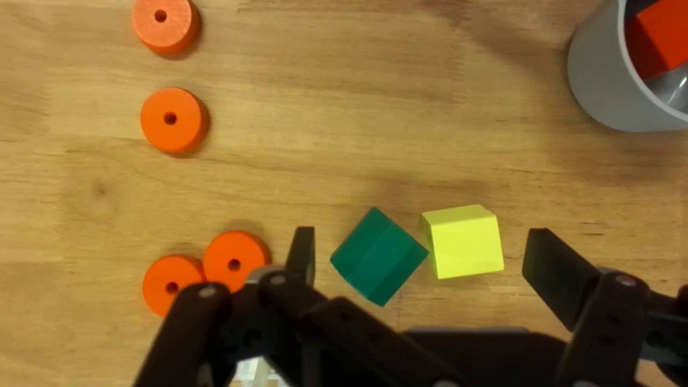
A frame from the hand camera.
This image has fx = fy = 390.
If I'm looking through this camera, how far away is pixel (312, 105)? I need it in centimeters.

Close to 23.2 cm.

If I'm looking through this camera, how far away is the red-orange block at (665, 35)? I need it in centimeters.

Close to 19.0 cm.

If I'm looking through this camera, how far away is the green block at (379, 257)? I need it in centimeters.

Close to 19.1 cm.

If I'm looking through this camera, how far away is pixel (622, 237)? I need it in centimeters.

Close to 22.7 cm.

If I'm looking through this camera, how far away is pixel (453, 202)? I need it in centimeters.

Close to 23.0 cm.

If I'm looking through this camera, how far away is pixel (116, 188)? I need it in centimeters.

Close to 23.5 cm.

